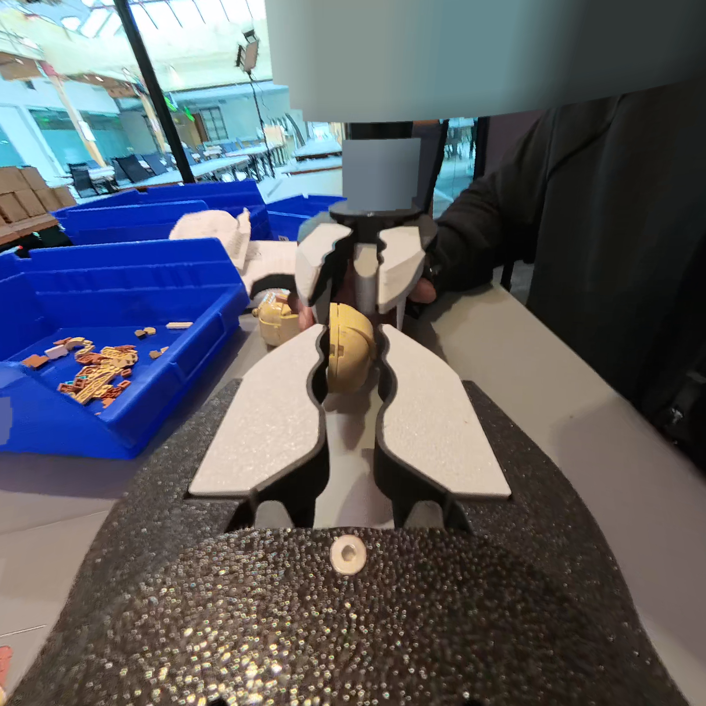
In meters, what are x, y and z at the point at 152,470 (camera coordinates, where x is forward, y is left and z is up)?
(0.066, 0.045, -0.026)

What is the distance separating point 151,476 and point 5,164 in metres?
7.042

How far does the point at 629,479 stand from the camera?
173 millimetres

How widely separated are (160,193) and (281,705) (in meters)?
0.837

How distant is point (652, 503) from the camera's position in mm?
162

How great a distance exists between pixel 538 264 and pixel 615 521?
9.52 inches

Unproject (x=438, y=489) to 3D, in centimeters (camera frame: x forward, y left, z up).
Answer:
(6.3, -1.8, -2.9)

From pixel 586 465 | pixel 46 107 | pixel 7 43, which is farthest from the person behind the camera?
pixel 46 107

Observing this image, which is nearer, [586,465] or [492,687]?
[492,687]

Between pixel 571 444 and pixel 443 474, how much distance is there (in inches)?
7.14

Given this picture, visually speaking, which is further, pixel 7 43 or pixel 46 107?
pixel 46 107

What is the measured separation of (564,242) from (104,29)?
7.180 metres

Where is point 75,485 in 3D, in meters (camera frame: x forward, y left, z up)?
(0.208, 0.194, -0.093)

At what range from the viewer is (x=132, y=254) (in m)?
0.331

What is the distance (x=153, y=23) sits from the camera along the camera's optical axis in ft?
14.344

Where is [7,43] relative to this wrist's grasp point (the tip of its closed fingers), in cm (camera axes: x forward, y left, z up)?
(393.6, 476.1, 424.5)

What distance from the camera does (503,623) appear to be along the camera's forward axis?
0.042 metres

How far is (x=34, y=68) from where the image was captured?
444.3 cm

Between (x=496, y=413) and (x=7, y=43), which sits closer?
(x=496, y=413)

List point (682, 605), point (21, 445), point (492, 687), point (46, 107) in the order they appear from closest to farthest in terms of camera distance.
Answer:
point (492, 687), point (682, 605), point (21, 445), point (46, 107)

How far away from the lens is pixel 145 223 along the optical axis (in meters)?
0.484

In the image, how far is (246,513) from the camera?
62 mm

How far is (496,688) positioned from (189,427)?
7.5 cm

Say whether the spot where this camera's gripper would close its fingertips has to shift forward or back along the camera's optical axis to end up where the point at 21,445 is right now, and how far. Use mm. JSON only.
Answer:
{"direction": "forward", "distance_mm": 77}

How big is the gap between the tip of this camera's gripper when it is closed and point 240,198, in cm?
63.8

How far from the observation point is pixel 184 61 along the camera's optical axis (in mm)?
4615

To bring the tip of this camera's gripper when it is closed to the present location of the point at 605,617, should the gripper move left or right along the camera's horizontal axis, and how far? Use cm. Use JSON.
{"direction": "right", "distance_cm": 4.0}
